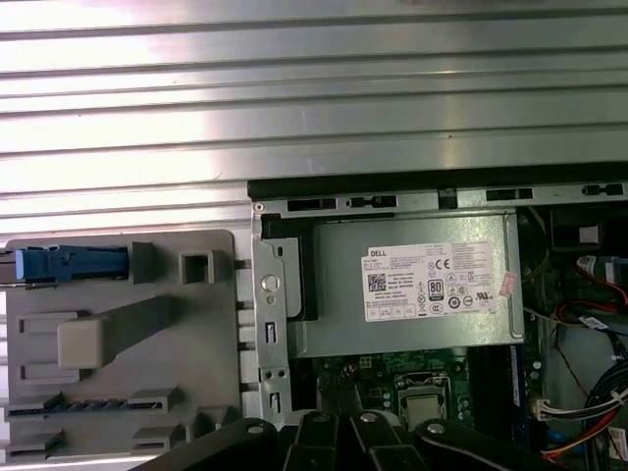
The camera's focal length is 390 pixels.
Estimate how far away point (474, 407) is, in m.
0.361
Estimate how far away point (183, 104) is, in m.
0.383
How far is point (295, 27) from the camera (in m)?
0.386
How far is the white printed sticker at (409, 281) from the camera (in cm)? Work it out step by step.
Real span ≈ 7.6 cm
Endpoints: (363, 285), (493, 276)
Span in the image = √((493 − 363)² + (285 − 276)²) = 130 px
Distance from the camera = focal length × real span ÷ span in the image = 390 × 7.6 ÷ 130 = 22.8 cm
